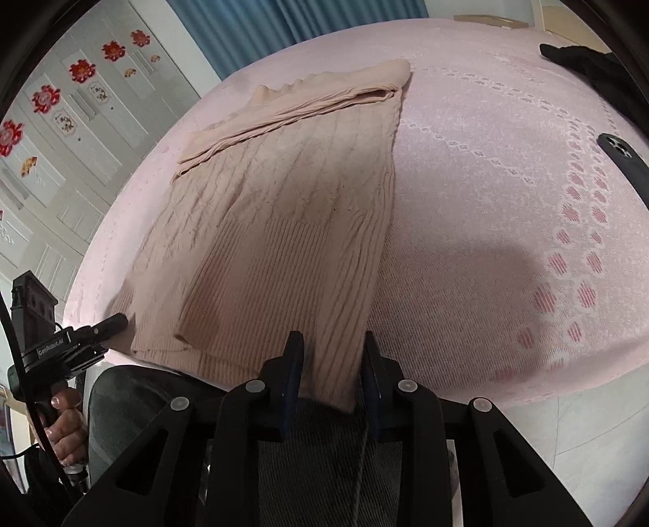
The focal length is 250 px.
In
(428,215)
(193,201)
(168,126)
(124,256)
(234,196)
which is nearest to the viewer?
(428,215)

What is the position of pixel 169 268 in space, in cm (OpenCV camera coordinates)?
(-16.0, -0.7, 21.5)

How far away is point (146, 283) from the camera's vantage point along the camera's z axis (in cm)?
22.1

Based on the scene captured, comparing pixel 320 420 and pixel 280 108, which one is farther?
pixel 280 108

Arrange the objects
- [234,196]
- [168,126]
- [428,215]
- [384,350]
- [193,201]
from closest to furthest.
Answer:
[384,350]
[428,215]
[234,196]
[193,201]
[168,126]

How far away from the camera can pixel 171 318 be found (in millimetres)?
180

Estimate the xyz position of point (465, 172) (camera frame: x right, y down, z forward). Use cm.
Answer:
(10.1, -7.7, 15.3)

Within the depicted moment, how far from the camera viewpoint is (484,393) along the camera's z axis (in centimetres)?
9.5

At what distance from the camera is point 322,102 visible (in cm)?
25.3

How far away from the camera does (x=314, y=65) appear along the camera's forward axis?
472 millimetres

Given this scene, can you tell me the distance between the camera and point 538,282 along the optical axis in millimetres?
101

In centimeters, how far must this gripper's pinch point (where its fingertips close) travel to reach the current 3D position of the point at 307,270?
4.5

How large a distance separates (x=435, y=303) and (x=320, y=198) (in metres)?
0.106

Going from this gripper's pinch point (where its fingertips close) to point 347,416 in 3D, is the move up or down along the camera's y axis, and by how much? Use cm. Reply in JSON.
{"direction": "down", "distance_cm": 2.5}

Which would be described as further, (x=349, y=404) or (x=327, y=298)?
(x=327, y=298)

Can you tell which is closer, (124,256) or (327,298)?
(327,298)

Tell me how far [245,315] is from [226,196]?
0.451ft

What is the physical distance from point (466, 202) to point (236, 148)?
0.959ft

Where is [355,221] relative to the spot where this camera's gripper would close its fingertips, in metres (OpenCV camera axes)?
(0.015, -0.069, 0.019)

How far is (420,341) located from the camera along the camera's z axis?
0.115m

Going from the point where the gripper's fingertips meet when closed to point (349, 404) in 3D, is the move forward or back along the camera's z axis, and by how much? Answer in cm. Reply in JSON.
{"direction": "back", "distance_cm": 3.2}

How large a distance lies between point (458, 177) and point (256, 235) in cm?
15.2

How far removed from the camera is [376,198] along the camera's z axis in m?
0.159

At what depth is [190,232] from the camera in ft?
0.732

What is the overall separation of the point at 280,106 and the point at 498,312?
1.157 ft

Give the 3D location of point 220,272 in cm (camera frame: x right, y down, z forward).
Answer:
(-7.8, -0.3, 16.7)
